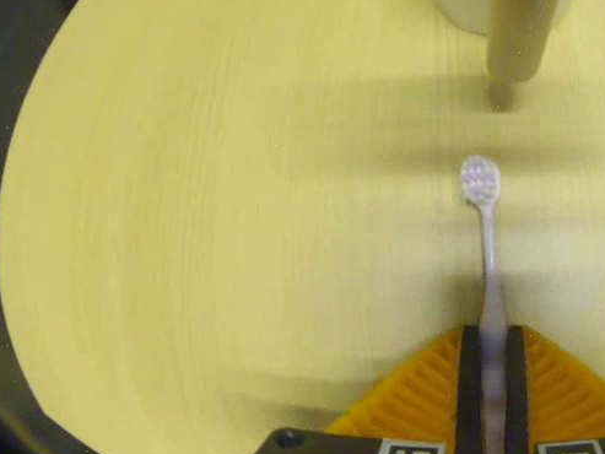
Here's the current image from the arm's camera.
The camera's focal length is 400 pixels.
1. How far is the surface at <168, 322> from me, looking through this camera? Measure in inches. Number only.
8.5
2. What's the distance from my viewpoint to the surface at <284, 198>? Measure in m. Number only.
0.198
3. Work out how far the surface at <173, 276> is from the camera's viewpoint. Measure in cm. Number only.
21.8
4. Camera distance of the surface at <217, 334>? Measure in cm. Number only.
20.1
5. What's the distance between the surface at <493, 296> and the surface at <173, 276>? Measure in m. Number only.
0.169
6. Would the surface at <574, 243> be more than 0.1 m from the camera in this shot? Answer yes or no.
yes
